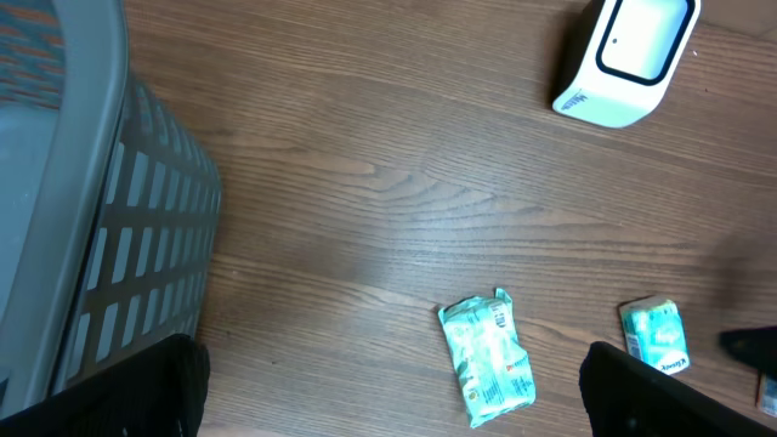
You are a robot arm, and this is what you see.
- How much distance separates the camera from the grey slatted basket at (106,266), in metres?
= 0.170
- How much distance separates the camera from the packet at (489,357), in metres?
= 0.385
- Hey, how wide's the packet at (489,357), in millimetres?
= 68
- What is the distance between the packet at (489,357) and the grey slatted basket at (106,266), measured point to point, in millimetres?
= 329
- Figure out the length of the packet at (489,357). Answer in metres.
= 0.113
